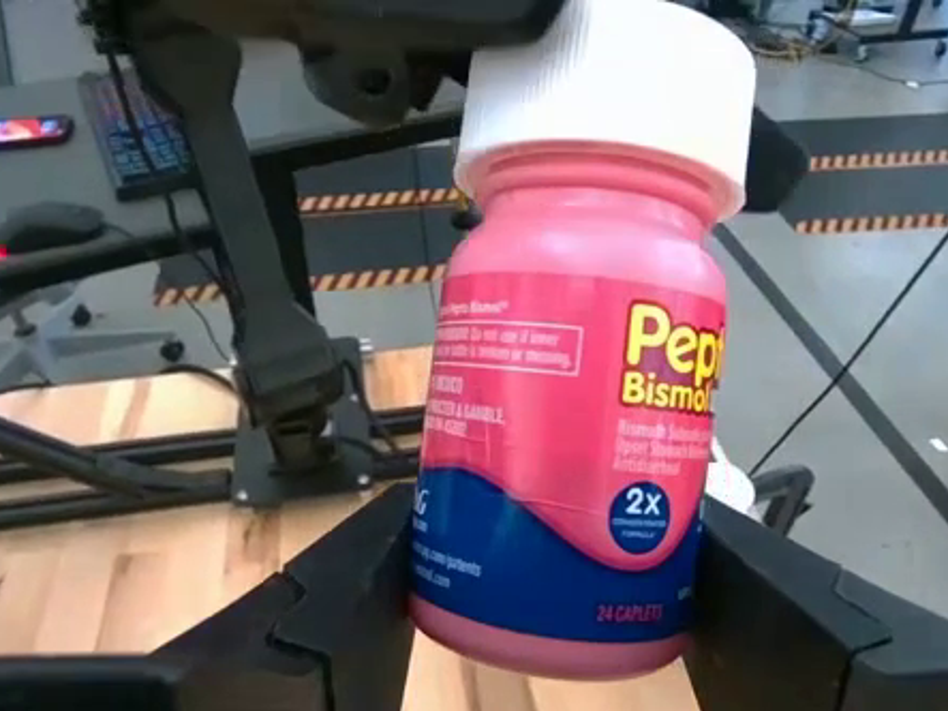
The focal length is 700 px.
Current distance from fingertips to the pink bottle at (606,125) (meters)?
0.06 metres.
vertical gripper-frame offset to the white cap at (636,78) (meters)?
Up by 0.06 metres.
